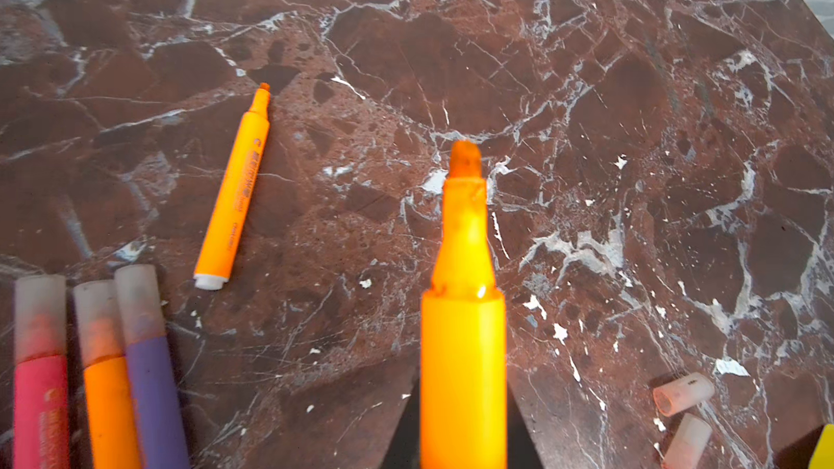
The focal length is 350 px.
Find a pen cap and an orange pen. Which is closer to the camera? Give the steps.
Pen cap: pixel (138, 292), depth ≈ 17.3 cm
Orange pen: pixel (464, 370), depth ≈ 5.9 cm
Compare the depths: 5.9 < 17.3
Closer: orange pen
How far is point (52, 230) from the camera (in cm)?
18.2
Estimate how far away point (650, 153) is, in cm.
30.2
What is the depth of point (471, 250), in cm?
6.2
